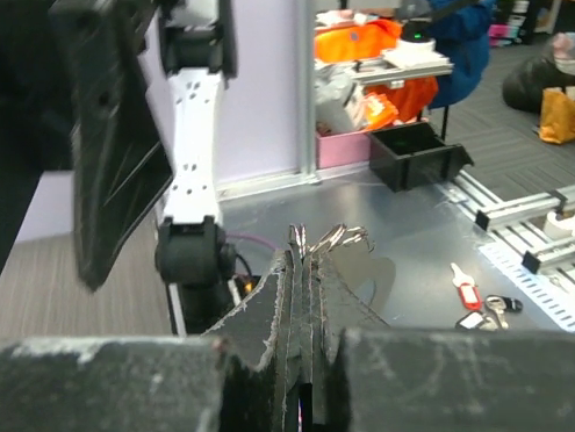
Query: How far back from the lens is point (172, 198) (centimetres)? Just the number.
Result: 52.5
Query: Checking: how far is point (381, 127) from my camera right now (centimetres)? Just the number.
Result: 90.9
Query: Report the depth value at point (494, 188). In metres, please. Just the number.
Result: 2.335
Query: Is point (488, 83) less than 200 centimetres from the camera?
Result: No
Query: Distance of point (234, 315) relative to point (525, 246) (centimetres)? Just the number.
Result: 72.2
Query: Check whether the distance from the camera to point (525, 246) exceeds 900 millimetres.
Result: No
